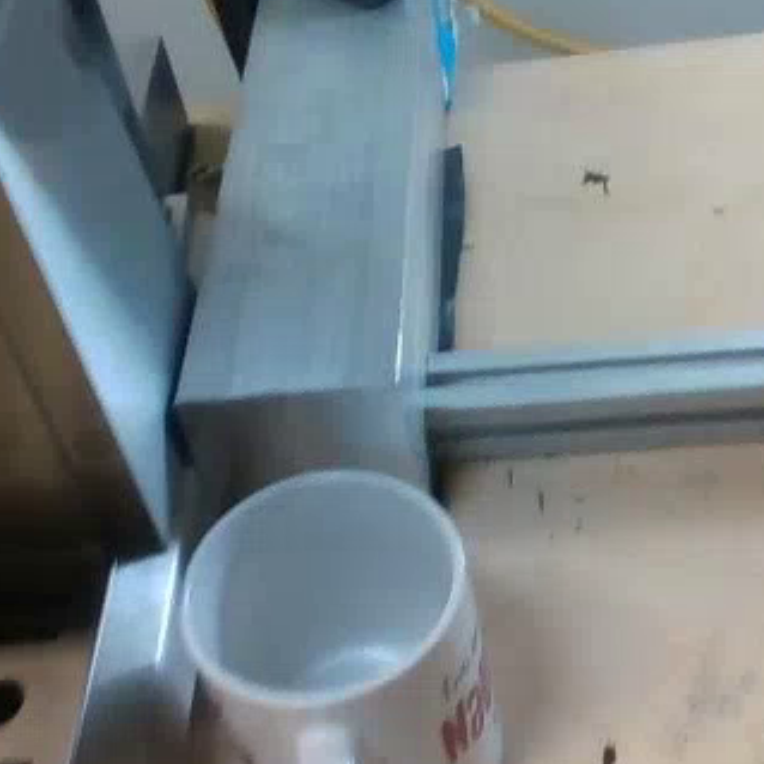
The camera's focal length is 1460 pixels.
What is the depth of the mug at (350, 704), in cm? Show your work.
Real size ≈ 7.4 cm
Edge pixels: (241, 753), (482, 646)
Size in the image = √((482 − 241)² + (753 − 646)²) = 264 px
Distance from the camera = focal length × real size ÷ size in the image = 1460 × 7.4 ÷ 264 = 40.9 cm
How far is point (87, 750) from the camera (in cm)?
42.7
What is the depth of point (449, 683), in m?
0.398
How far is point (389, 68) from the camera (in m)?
0.614
